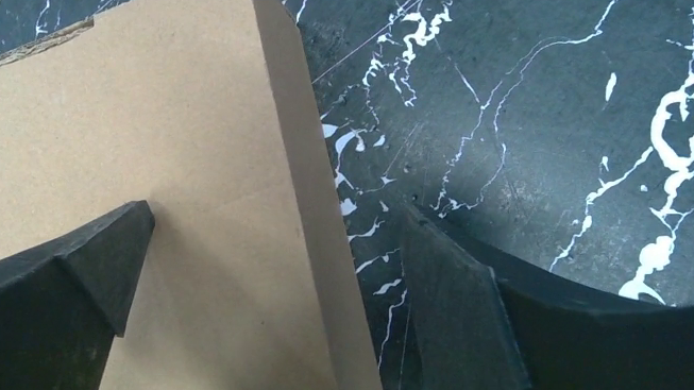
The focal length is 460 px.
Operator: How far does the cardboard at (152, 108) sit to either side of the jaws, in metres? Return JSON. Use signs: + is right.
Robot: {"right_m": -0.040}
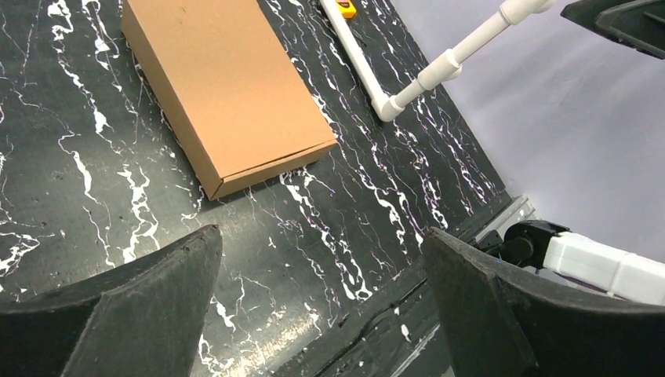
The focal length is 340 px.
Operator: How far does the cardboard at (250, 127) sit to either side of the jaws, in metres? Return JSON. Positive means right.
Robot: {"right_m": -0.090}
